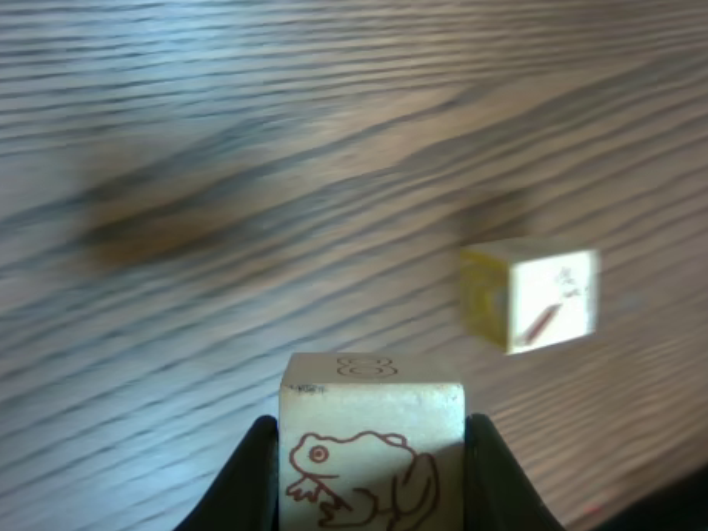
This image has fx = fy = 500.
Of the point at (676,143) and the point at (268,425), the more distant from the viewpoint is the point at (676,143).
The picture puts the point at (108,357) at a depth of 13.8 cm.
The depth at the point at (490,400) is 19.1 cm.
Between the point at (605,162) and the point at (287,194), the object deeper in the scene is the point at (605,162).
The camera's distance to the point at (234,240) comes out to 14.3 cm.
